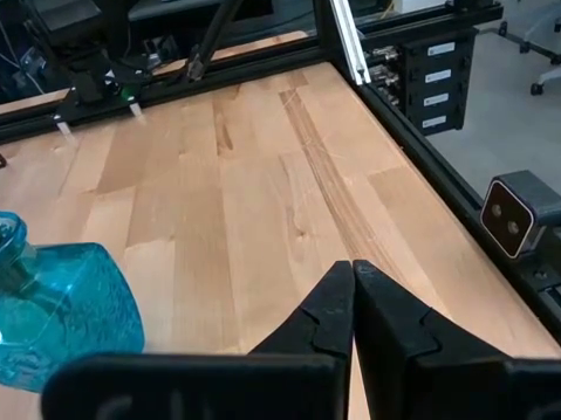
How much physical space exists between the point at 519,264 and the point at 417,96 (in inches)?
18.02

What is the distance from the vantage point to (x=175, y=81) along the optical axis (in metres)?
0.582

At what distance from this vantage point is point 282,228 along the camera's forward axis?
33.4cm

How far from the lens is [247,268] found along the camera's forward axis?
309mm

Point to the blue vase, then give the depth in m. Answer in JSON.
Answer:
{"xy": [33, 321], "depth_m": 0.182}

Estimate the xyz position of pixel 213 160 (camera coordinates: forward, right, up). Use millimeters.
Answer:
(439, -75, 56)

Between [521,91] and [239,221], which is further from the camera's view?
[521,91]

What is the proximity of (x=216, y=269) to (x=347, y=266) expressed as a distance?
0.228 metres

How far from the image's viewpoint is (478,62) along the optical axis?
7.348 feet

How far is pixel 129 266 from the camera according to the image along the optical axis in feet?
1.114

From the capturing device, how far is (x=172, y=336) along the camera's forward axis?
0.276m

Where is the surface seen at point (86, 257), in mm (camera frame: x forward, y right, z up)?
(212, -105, -26)

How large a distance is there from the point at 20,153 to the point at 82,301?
0.458 metres

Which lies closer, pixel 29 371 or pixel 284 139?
pixel 29 371

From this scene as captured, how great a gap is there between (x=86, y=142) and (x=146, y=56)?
23.5 cm

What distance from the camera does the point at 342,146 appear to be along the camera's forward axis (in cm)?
41.2

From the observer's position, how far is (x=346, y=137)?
42.3cm

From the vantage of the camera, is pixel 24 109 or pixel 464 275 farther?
pixel 24 109
